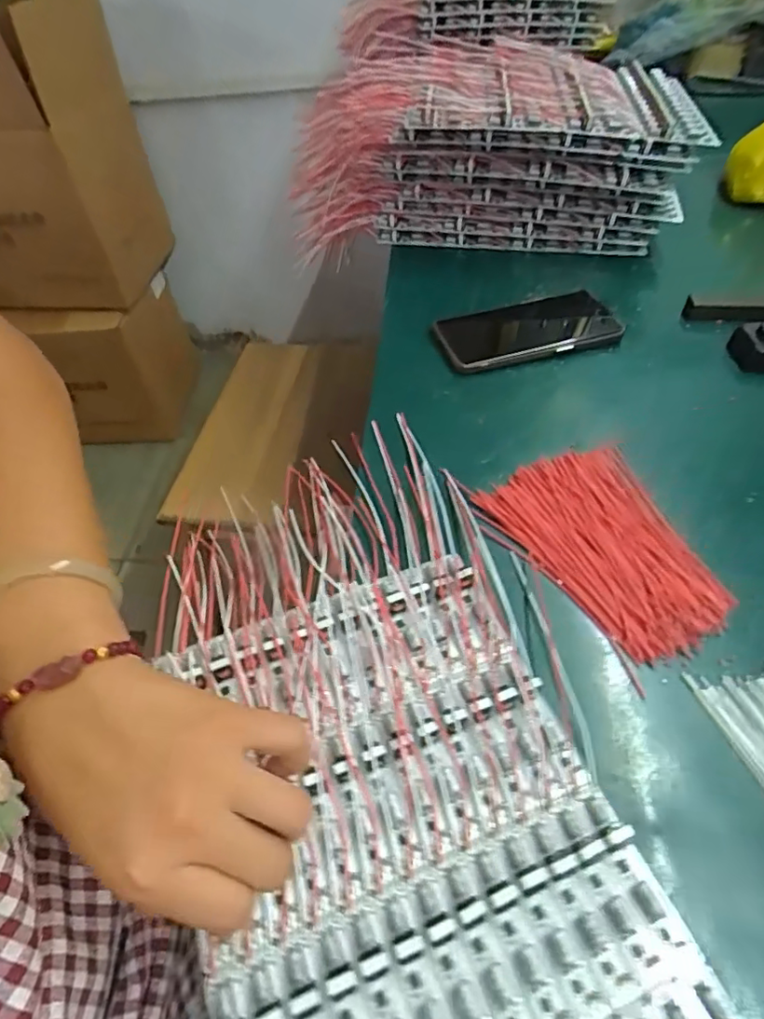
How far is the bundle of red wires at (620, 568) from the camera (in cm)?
37.2
